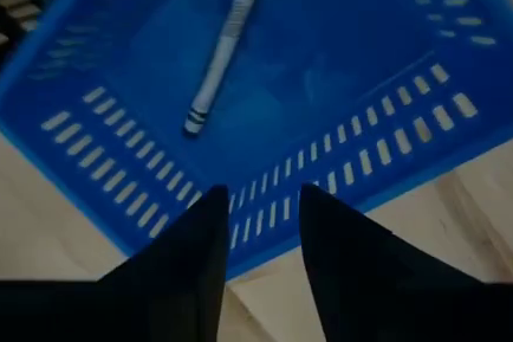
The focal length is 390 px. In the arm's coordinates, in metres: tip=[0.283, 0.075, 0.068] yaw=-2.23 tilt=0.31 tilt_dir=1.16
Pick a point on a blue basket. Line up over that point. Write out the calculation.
Blue basket: at (344, 57)
Spot straight below the gripper: (300, 109)
Error right in the picture ≈ 0.016 m
Error up in the picture ≈ 0.024 m
Picture right, in the arm's axes = (cos(yaw), sin(yaw)) = (cos(-2.23), sin(-2.23)) = (-0.612, -0.790)
Picture up, in the arm's axes = (-sin(yaw), cos(yaw)) = (0.790, -0.612)
Move = error right * picture right + error up * picture up = 0.016 * (-0.612, -0.790) + 0.024 * (0.790, -0.612) = (0.009, -0.027) m
New position = tip + move = (0.283, 0.075) + (0.009, -0.027) = (0.292, 0.048) m
Length of the move = sqrt(0.009^2 + (-0.027)^2) = 0.028 m
Lined up before moving (within 0.02 m)? 0.028 >= 0.02, so no
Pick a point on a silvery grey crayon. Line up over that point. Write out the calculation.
Silvery grey crayon: at (226, 34)
Spot straight below the gripper: (300, 109)
Error right in the picture ≈ -0.032 m
Error up in the picture ≈ 0.032 m
Picture right, in the arm's axes = (cos(yaw), sin(yaw)) = (cos(-2.23), sin(-2.23)) = (-0.612, -0.790)
Picture up, in the arm's axes = (-sin(yaw), cos(yaw)) = (0.790, -0.612)
Move = error right * picture right + error up * picture up = -0.032 * (-0.612, -0.790) + 0.032 * (0.790, -0.612) = (0.045, 0.006) m
New position = tip + move = (0.283, 0.075) + (0.045, 0.006) = (0.328, 0.081) m
Length of the move = sqrt(0.045^2 + 0.006^2) = 0.045 m
Lined up before moving (within 0.02 m)? 0.045 >= 0.02, so no
